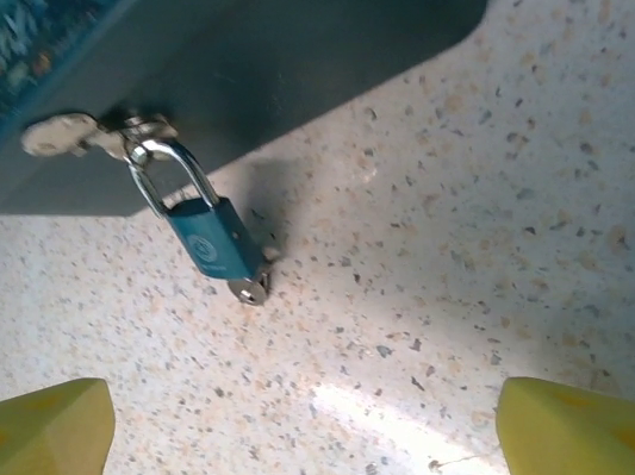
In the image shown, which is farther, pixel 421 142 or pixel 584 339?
pixel 421 142

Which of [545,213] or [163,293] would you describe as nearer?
[545,213]

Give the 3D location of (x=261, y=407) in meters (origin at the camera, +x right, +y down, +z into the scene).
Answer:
(-0.019, 0.057, 0.155)

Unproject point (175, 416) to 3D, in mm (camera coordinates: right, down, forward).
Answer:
(-56, 71, 183)

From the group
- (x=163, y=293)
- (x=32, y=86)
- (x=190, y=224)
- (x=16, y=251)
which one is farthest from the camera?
(x=16, y=251)

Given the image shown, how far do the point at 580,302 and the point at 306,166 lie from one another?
8.1 cm

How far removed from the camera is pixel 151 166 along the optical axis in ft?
0.477

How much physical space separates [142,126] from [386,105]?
0.210 ft

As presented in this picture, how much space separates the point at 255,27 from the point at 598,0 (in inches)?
2.81

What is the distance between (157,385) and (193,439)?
0.092 feet

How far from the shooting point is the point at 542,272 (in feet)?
0.344

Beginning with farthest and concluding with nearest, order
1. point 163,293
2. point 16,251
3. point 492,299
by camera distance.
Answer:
point 16,251
point 163,293
point 492,299

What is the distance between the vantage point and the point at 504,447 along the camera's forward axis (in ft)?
0.309

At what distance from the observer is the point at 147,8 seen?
7.3 centimetres

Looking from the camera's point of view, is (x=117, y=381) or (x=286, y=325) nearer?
(x=286, y=325)

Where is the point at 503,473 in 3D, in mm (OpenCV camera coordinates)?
(43, 55, 111)

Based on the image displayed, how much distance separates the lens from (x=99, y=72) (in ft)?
0.283

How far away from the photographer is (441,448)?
0.391ft

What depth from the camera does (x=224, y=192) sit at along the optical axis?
16.4cm

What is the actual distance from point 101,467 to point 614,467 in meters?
0.087

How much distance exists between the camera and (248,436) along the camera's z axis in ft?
0.523

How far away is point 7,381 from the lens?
28.4 cm

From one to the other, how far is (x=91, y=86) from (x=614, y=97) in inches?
4.17
